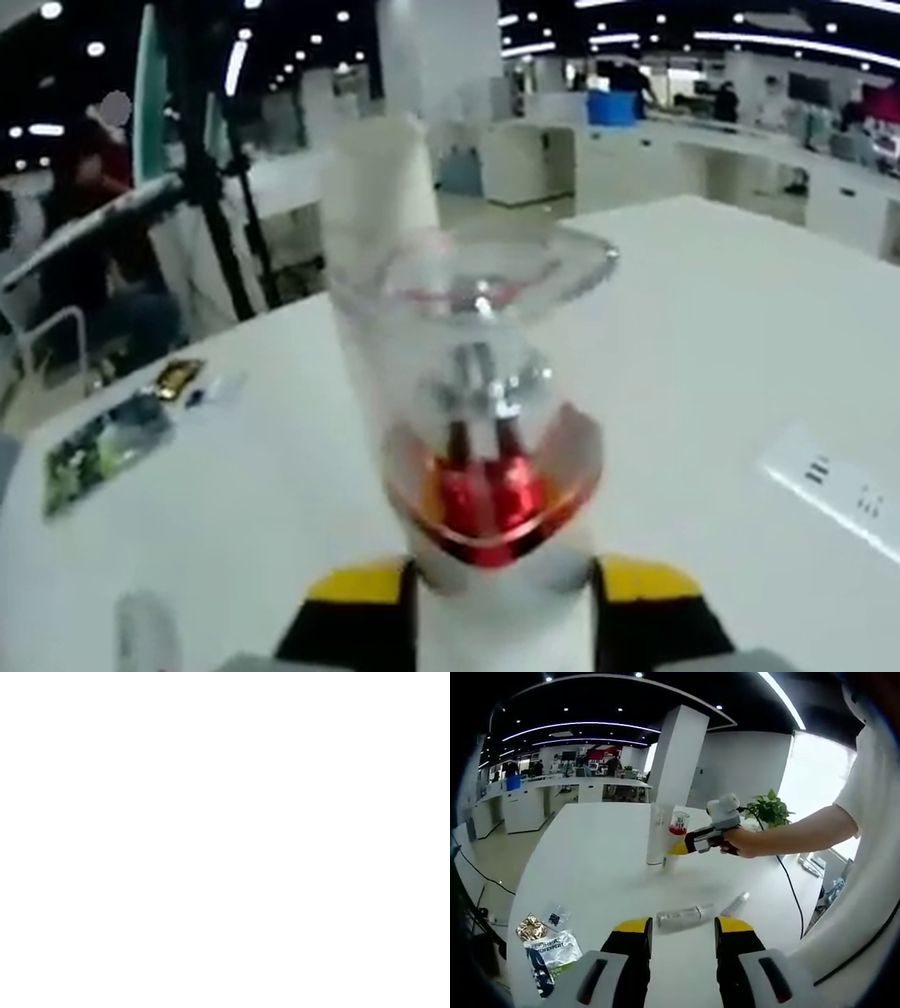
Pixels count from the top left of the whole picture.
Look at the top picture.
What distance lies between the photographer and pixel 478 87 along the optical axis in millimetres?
3516

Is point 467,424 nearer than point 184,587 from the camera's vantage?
Yes

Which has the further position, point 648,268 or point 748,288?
point 648,268

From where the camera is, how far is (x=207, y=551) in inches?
8.22

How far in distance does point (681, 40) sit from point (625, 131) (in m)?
4.123

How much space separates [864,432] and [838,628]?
0.161 metres

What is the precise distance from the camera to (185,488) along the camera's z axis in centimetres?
25.5

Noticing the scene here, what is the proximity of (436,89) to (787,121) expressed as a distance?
163.10 inches

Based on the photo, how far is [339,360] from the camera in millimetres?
369

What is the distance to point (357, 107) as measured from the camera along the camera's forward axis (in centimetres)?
493.9

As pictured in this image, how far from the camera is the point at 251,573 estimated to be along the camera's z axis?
19.6 centimetres

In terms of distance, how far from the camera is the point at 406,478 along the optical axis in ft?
0.244

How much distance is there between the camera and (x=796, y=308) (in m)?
0.346

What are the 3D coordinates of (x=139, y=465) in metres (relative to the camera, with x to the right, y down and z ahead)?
(-0.256, 0.098, 0.280)

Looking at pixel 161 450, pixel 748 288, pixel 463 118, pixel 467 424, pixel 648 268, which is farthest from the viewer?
pixel 463 118

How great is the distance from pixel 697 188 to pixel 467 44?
9.890 feet

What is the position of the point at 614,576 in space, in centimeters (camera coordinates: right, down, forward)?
(3.7, 5.6, 8.6)

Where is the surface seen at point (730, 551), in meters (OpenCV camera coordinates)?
(0.135, 0.105, 0.162)

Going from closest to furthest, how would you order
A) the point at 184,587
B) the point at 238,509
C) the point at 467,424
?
the point at 467,424, the point at 184,587, the point at 238,509

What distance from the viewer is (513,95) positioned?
3585 mm

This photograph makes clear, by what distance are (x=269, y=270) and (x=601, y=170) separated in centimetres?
211.7

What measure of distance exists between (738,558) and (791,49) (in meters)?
6.394

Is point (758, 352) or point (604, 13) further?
point (604, 13)
